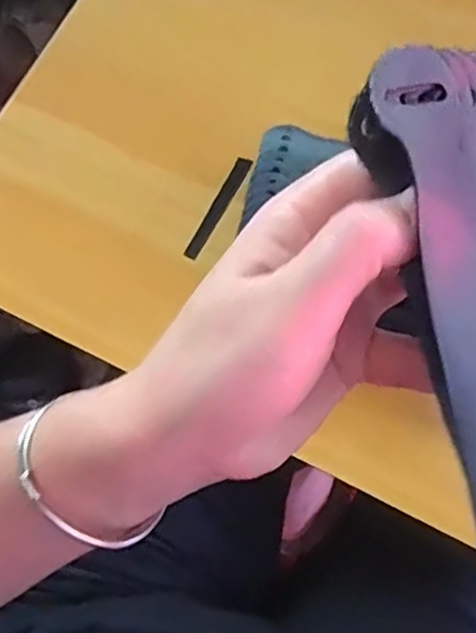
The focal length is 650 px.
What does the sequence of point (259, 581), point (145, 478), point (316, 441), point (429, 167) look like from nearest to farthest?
point (429, 167) < point (145, 478) < point (316, 441) < point (259, 581)

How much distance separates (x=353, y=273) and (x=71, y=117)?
34.0cm

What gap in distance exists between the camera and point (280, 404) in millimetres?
180

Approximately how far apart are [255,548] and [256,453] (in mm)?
302

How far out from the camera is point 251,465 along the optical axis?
205 millimetres

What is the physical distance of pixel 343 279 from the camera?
170mm

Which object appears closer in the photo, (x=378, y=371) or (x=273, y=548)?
(x=378, y=371)

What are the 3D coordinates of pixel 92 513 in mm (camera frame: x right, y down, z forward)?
(-47, 64, 214)

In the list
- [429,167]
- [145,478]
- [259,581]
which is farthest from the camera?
[259,581]

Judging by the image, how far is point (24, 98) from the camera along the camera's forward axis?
44.2 cm

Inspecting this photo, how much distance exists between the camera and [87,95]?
0.456 metres

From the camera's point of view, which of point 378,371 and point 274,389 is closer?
point 274,389

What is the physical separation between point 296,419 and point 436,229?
0.248ft

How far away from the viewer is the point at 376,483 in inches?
13.12

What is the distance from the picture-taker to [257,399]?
0.585 ft

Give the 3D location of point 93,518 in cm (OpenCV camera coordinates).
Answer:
(-4.7, 6.7, 21.6)

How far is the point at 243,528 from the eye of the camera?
19.05 inches

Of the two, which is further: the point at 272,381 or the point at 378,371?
the point at 378,371

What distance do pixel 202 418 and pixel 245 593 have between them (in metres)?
0.297

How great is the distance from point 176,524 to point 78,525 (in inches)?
9.70

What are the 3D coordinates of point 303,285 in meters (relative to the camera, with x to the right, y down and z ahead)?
(0.017, -0.008, 0.172)

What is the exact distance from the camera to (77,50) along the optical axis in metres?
0.452

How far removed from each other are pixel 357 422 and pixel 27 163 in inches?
10.91
